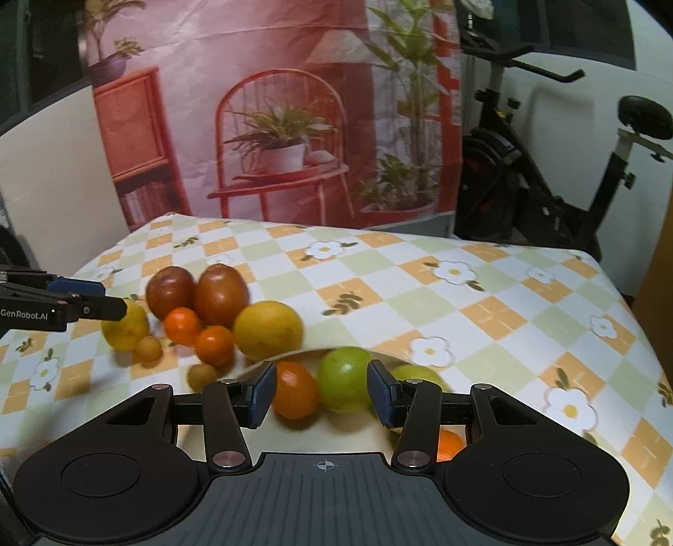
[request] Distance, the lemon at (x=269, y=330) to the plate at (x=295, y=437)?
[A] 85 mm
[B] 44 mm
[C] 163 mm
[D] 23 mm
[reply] [A] 85 mm
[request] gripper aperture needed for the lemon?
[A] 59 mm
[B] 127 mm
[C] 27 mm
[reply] [A] 59 mm
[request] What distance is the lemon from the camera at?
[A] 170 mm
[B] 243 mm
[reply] [B] 243 mm
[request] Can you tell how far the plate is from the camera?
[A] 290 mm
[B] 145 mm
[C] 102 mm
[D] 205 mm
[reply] [D] 205 mm
